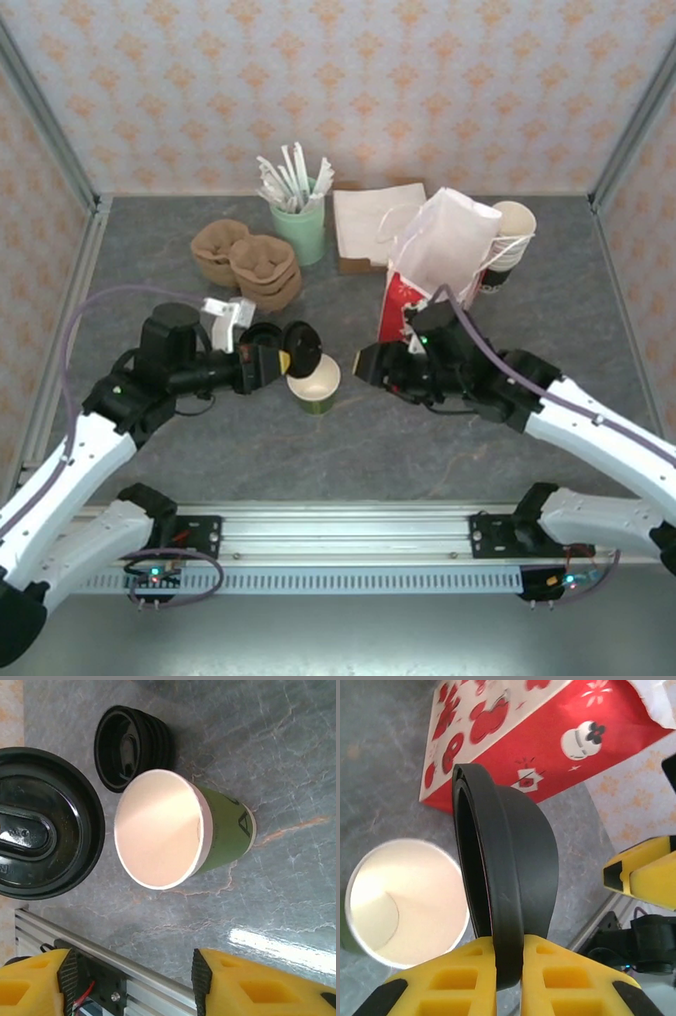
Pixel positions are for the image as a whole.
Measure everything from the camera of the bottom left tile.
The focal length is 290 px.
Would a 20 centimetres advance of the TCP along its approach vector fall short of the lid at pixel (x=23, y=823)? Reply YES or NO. NO
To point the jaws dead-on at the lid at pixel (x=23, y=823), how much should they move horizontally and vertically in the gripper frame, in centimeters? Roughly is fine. left by 6 centimetres, up by 2 centimetres
